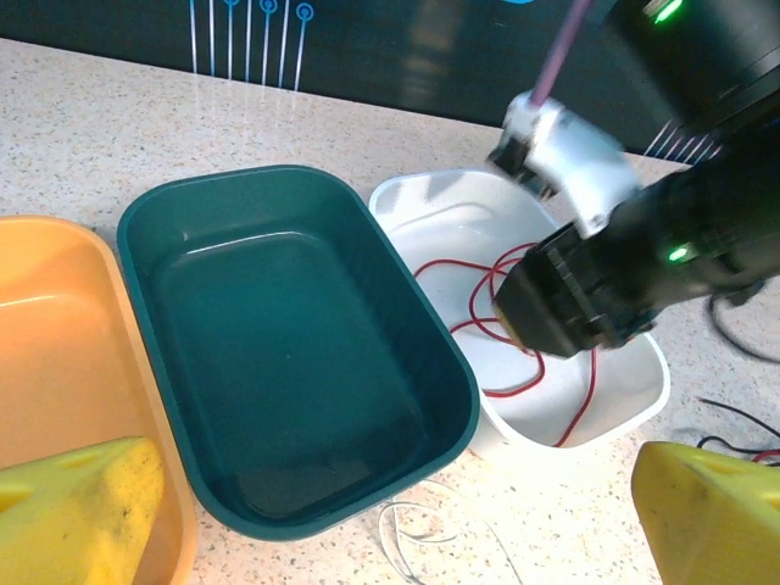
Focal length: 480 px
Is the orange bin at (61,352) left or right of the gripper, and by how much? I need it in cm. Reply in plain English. The lateral move that lines the hand up with the orange bin at (61,352) is 21.0 cm left.
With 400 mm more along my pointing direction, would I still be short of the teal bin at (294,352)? Nope.
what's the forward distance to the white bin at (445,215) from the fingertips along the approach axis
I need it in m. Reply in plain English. Along where the gripper points, the separation between its tips and the white bin at (445,215) is 0.362 m.
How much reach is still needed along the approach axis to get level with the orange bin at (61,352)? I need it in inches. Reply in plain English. The along-axis distance from the fingertips to the orange bin at (61,352) works out to 6.8 in.
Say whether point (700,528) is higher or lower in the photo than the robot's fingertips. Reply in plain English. Point (700,528) is lower in the photo.
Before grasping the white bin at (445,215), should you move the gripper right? Yep.
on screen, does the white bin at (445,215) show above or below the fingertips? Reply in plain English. The white bin at (445,215) appears above the fingertips in the picture.
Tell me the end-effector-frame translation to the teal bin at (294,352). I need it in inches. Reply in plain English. The hand-frame displacement from the fingertips to the teal bin at (294,352) is 2.8 in left, 4.6 in down and 8.2 in forward.
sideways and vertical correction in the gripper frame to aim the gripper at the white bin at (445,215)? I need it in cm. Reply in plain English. The sideways and vertical offset from the gripper's axis to the white bin at (445,215) is 4.4 cm right and 6.5 cm down.
